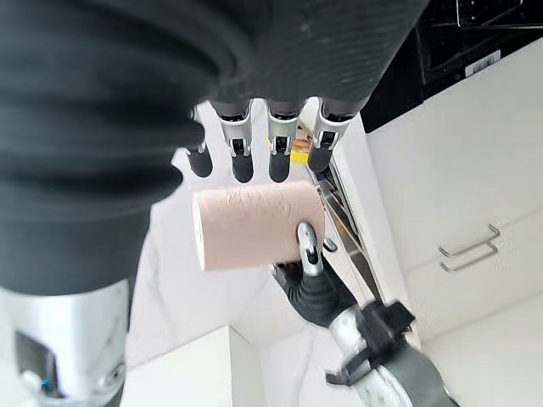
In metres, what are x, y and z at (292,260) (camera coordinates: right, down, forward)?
(0.040, 0.048, 0.307)

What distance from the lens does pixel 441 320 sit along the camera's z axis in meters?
0.862

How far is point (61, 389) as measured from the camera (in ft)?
0.265

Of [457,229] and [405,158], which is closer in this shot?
[405,158]

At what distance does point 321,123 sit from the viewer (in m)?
0.125

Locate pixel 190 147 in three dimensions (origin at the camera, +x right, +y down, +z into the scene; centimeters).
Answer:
(-1.7, -1.9, 7.0)

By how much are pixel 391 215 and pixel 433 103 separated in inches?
8.58

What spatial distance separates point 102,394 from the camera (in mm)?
84

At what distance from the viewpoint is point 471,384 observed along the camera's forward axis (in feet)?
2.690

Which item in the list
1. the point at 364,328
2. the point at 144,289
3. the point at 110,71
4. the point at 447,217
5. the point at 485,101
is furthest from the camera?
the point at 144,289

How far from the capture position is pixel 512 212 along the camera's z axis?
2.031ft

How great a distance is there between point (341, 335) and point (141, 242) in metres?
0.292

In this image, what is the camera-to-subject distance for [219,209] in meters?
0.266

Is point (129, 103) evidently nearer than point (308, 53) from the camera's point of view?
Yes

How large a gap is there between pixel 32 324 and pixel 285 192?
0.243 metres

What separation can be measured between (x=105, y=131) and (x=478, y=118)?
23.99 inches

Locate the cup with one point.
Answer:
[250, 229]

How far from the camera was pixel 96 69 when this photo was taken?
42 mm
